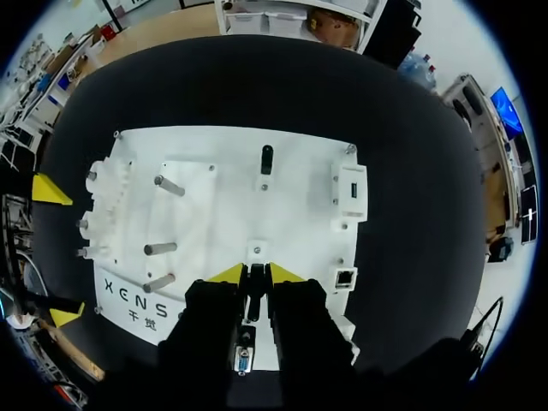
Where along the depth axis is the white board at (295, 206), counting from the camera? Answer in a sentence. Along the camera's viewing axis, the white board at (295, 206) is 15.3 centimetres out.
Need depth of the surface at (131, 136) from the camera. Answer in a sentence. The picture puts the surface at (131, 136) at a depth of 16.6 centimetres.
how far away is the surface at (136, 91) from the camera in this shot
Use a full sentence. The camera's distance to the surface at (136, 91) comes out to 18.9 centimetres.
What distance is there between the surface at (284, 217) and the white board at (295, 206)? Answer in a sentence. A straight line from the surface at (284, 217) to the white board at (295, 206) would be 1.3 centimetres long.
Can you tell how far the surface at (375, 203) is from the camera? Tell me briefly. The surface at (375, 203) sits 16.1 centimetres from the camera.
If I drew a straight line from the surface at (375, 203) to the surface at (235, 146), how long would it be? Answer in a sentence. The direct distance between the surface at (375, 203) and the surface at (235, 146) works out to 15.1 centimetres.
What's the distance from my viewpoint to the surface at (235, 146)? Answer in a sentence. By my estimate, the surface at (235, 146) is 16.3 centimetres from the camera.
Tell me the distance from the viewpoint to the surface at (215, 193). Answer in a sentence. The surface at (215, 193) has a depth from the camera of 15.4 centimetres.
